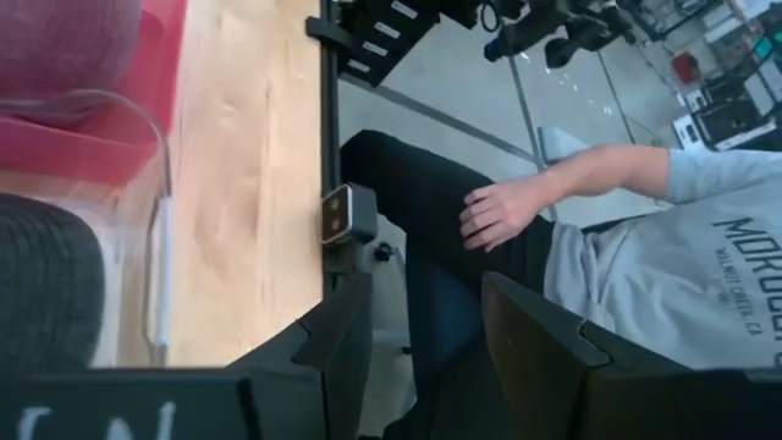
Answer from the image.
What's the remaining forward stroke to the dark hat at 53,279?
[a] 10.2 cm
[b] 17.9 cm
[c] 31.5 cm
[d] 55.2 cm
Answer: [a]
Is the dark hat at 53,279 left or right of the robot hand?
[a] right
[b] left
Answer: [b]
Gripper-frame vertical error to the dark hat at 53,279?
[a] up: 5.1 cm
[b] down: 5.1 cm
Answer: [b]
